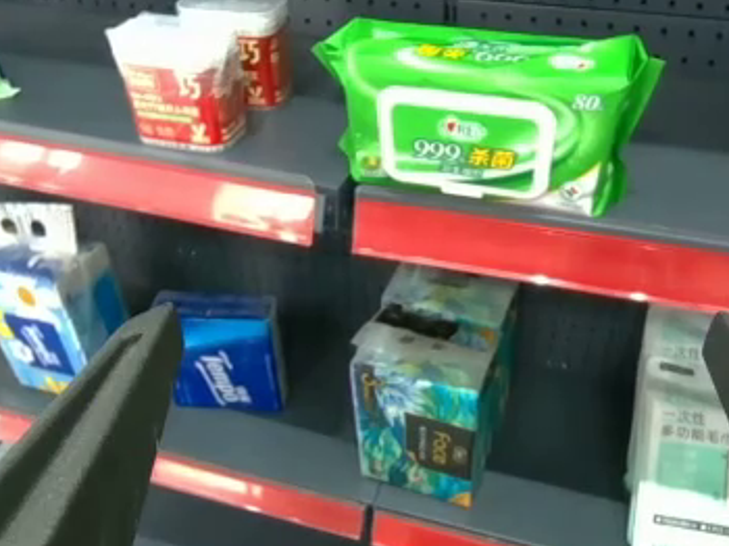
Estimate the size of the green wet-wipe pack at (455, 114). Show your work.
Real span: about 18.2 cm
Opposite edges: (349, 108), (636, 126)
Apparent span = sqrt((636 - 349)^2 + (126 - 108)^2) = 288 px
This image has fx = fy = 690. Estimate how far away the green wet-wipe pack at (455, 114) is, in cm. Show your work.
Distance from the camera = focal length * real span / apparent span = 690 * 18.2 / 288 = 43.6 cm
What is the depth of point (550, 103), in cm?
41.1
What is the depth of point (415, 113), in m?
0.434
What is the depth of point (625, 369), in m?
0.882
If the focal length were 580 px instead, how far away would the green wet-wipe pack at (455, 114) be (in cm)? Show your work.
Distance from the camera = focal length * real span / apparent span = 580 * 18.2 / 288 = 36.7 cm
